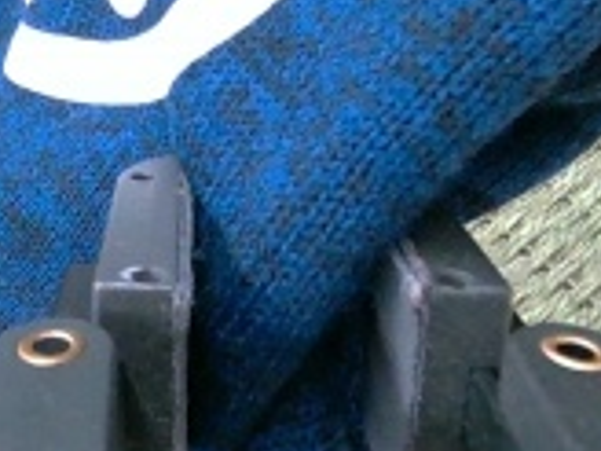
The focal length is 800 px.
What distance separates the surface at (375, 386) from the surface at (397, 243)? Measure in meters. Leave out the unit. 0.016
Tell me the distance from the camera to the surface at (236, 317). Measure in meters. Leave out the unit. 0.085
How far is the surface at (207, 196) from me, looking through this camera? Measure in meters. Leave out the unit. 0.089
